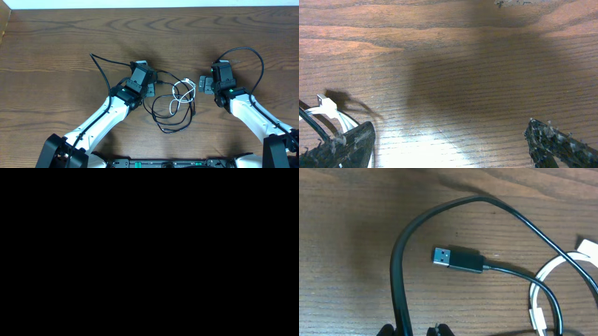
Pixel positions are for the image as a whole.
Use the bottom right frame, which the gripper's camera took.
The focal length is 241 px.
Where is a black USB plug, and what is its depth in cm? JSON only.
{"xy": [457, 258], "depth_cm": 18.8}
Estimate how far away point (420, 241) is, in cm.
18.8
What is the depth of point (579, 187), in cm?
22.1
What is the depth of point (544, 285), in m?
0.201
